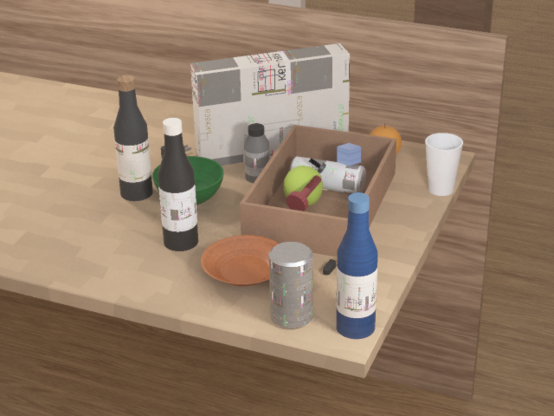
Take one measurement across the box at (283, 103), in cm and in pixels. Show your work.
True size ≈ 29.9 cm
Opposite edges: (194, 115), (348, 95)
Apparent size = √((348 - 194)² + (115 - 95)²) = 155 px
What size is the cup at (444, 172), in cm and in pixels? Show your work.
True size ≈ 11.3 cm
Opposite edges: (444, 133), (444, 195)
Apparent size = 195 - 133 = 62 px
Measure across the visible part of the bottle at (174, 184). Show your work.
True size ≈ 5.8 cm
Opposite edges: (158, 186), (194, 183)
Apparent size = √((194 - 158)² + (186 - 183)²) = 36 px
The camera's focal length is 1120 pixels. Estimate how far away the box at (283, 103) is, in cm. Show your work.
Distance from the camera = focal length × true size / apparent size = 1120 × 29.9 / 155 = 216.1 cm
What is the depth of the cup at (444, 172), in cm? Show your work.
Distance from the camera = focal length × true size / apparent size = 1120 × 11.3 / 62 = 204.1 cm
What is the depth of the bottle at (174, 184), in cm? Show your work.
Distance from the camera = focal length × true size / apparent size = 1120 × 5.8 / 36 = 180.4 cm
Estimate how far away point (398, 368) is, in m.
2.737
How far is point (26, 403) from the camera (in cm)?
272.3
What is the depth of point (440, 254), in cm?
252.3
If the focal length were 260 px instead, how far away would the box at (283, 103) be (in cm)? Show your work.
Distance from the camera = focal length × true size / apparent size = 260 × 29.9 / 155 = 50.2 cm
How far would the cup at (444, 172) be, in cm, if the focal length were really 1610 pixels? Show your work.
Distance from the camera = focal length × true size / apparent size = 1610 × 11.3 / 62 = 293.4 cm
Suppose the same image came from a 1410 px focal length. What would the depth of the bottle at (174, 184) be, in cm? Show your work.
Distance from the camera = focal length × true size / apparent size = 1410 × 5.8 / 36 = 227.2 cm
